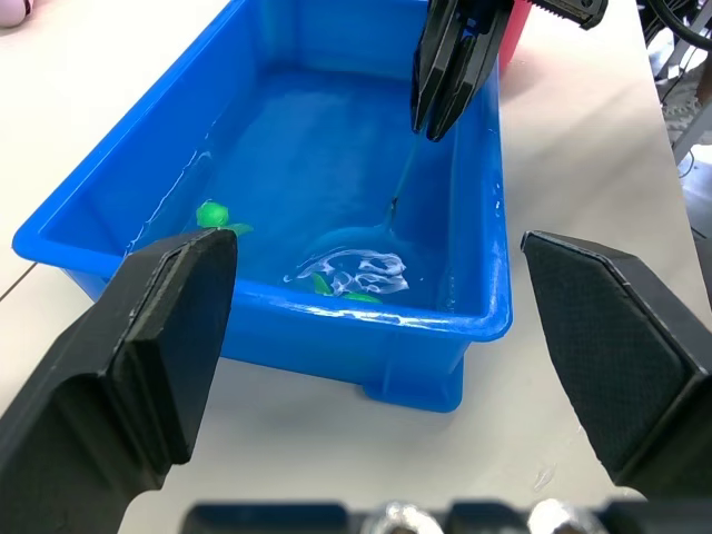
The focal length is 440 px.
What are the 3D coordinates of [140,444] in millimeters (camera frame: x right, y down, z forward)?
(-30, 25, 60)

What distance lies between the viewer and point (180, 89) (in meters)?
0.242

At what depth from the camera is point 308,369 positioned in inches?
8.25

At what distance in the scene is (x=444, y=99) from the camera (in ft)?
0.622

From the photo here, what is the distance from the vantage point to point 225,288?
9.0 cm

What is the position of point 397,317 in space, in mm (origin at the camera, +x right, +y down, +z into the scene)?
(15, 19, 152)

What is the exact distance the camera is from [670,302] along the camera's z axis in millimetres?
64

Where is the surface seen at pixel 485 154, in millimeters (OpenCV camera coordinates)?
(63, -53, 207)

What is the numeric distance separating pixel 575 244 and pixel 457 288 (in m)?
0.131

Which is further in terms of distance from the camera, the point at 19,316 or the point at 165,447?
the point at 19,316

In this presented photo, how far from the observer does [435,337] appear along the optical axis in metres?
0.161

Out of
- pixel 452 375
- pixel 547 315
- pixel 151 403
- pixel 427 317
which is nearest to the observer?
pixel 151 403

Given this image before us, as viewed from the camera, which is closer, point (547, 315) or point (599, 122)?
point (547, 315)

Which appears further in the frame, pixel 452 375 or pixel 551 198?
pixel 551 198

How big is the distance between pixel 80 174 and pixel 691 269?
13.85 inches

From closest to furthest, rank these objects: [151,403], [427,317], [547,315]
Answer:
[151,403] < [547,315] < [427,317]

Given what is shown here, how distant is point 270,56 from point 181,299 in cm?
32.5

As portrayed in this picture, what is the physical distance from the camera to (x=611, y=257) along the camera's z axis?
0.073 metres

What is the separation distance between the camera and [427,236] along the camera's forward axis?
251 mm

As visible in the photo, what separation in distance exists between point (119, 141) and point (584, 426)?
217 millimetres

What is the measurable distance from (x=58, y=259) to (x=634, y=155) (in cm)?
40.2

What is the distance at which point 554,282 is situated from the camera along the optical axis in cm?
8.6

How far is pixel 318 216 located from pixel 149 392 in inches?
8.10
